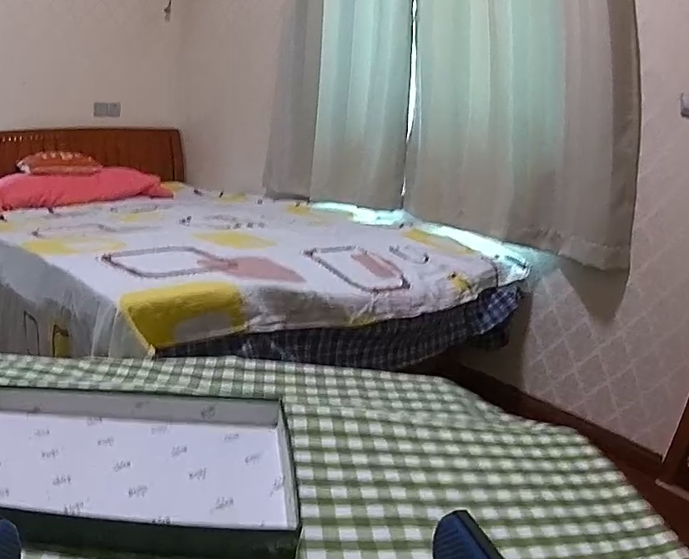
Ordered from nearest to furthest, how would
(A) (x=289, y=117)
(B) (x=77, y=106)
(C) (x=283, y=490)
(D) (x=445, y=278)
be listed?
(C) (x=283, y=490)
(D) (x=445, y=278)
(A) (x=289, y=117)
(B) (x=77, y=106)

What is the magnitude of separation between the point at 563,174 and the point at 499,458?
1.297 meters

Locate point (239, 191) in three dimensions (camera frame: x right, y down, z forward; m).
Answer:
(-0.545, -0.485, 2.703)

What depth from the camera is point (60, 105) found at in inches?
94.26

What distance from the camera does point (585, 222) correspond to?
4.996 ft

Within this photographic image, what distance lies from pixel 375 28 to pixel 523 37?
0.625 metres

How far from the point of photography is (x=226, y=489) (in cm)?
40.5

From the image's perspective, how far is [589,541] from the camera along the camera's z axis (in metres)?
0.397

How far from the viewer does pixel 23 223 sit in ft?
4.675

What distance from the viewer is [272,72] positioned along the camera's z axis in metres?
2.457

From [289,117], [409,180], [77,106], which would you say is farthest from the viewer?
[77,106]

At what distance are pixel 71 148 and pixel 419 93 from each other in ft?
5.984

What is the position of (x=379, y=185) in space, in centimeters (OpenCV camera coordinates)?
(14.6, -37.5, 201.7)

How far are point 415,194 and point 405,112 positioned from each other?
34.1 cm

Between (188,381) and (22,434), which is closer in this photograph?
(22,434)

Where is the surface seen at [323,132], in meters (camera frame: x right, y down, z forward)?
(-0.067, -0.633, 2.135)

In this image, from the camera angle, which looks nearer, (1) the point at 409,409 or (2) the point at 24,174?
(1) the point at 409,409

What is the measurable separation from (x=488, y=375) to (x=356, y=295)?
99.3 cm

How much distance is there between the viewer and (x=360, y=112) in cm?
203.5

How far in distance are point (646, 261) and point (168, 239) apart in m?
1.444

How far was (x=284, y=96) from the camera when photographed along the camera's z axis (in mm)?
2277

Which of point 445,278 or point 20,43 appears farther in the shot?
point 20,43

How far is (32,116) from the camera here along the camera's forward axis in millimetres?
2278
